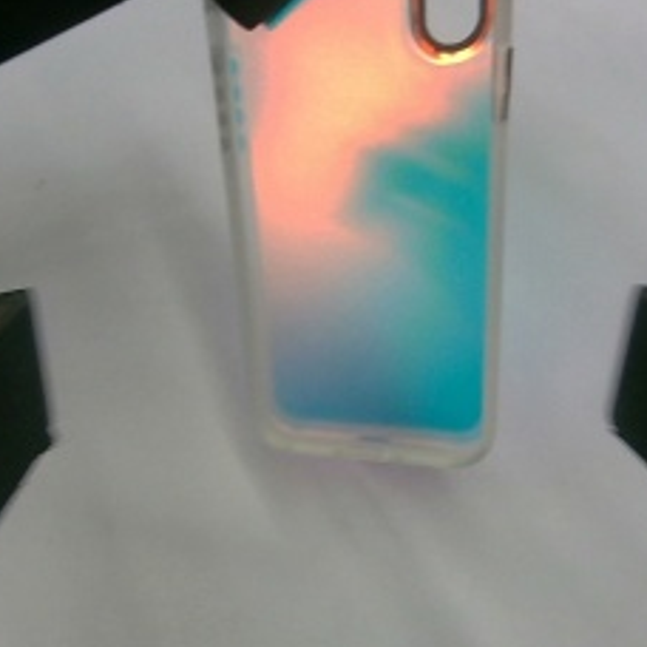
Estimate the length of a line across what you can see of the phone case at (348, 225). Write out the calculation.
Actual size ≈ 6.8 cm
Endpoints: (236, 225), (498, 225)
Apparent size = 498 - 236 = 262 px
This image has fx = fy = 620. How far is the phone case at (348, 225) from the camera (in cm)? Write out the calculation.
Distance from the camera = focal length × actual size / apparent size = 620 × 6.8 / 262 = 16.1 cm
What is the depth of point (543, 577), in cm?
19.3
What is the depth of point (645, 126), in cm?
28.7
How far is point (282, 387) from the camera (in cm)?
18.7
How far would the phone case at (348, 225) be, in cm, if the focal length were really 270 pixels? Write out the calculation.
Distance from the camera = focal length × actual size / apparent size = 270 × 6.8 / 262 = 7.0 cm
